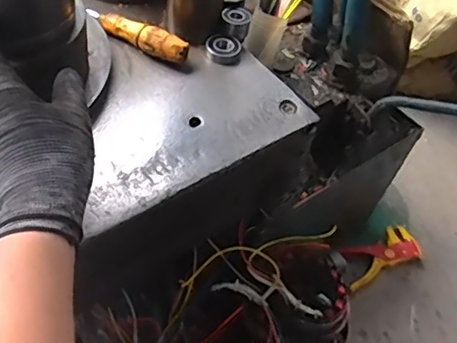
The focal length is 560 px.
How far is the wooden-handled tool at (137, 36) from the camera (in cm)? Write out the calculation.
Opposite edges: (87, 9), (187, 57)
Real size parallel to the image plane ≈ 12.5 cm
Apparent size = sqrt((187 - 87)^2 + (57 - 9)^2) = 111 px
Distance = focal length * real size / apparent size = 560 * 12.5 / 111 = 63.1 cm
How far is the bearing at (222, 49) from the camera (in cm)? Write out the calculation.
Opposite edges: (205, 48), (243, 48)
Real size parallel to the image plane ≈ 4.3 cm
Apparent size = 243 - 205 = 38 px
Distance = focal length * real size / apparent size = 560 * 4.3 / 38 = 63.4 cm
